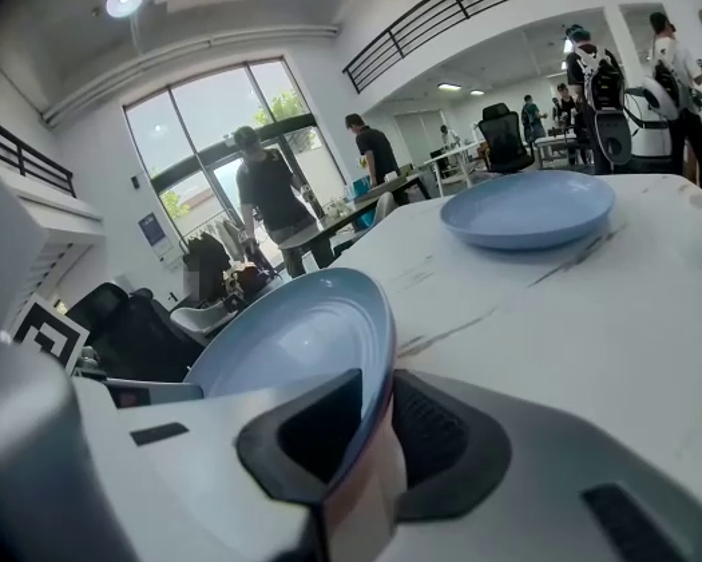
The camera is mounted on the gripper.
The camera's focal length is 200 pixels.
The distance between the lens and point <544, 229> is 17.9 cm.
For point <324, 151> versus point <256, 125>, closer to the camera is point <256, 125>.
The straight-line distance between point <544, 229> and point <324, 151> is 484.4 cm.
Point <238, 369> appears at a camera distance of 19.0 cm.
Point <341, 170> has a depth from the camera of 423.3 cm.
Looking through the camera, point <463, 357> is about 13.3 cm away.
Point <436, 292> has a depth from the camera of 20.3 cm.
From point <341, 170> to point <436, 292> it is 475.8 cm.
